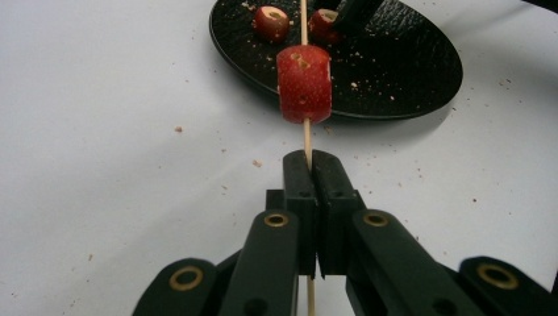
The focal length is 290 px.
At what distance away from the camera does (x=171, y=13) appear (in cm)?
25.9

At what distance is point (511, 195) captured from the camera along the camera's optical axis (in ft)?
0.595

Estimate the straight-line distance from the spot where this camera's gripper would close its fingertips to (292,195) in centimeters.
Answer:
3.4

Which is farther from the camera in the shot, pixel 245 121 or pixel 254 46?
pixel 254 46

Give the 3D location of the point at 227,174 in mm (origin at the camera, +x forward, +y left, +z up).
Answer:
(163, 29, -10)

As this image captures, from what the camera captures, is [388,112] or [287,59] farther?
[388,112]

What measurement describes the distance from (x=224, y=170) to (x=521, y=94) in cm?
27.7

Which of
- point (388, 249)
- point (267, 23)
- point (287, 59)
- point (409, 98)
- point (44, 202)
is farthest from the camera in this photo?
point (267, 23)

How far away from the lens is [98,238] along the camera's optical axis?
0.132 meters

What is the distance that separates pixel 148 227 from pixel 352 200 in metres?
0.106

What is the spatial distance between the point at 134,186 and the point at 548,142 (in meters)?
0.295

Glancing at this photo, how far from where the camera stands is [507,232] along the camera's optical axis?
0.164m

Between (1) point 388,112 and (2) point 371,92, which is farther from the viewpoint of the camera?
(2) point 371,92

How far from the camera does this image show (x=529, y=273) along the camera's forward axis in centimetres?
15.0

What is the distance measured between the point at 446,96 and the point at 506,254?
0.350 ft

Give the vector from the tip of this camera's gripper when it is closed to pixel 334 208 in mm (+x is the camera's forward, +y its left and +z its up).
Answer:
(-36, -5, -7)

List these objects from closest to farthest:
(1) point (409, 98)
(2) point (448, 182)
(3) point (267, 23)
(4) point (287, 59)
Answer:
1. (4) point (287, 59)
2. (2) point (448, 182)
3. (1) point (409, 98)
4. (3) point (267, 23)

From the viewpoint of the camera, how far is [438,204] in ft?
0.556

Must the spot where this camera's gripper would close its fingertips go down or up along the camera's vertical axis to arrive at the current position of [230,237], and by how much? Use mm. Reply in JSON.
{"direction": "down", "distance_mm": 33}

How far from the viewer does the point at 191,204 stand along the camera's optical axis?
5.86 inches

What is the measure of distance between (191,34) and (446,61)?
0.217 meters

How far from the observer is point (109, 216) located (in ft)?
0.457

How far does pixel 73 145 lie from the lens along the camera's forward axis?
162 mm

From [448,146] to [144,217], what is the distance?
0.658 ft

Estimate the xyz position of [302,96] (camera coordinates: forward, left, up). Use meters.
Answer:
(0.096, -0.008, 0.020)

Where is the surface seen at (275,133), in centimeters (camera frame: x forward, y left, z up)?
(18.7, 0.1, 1.6)

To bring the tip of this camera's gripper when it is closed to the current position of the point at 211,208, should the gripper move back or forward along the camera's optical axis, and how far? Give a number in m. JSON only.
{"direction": "forward", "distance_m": 0.037}
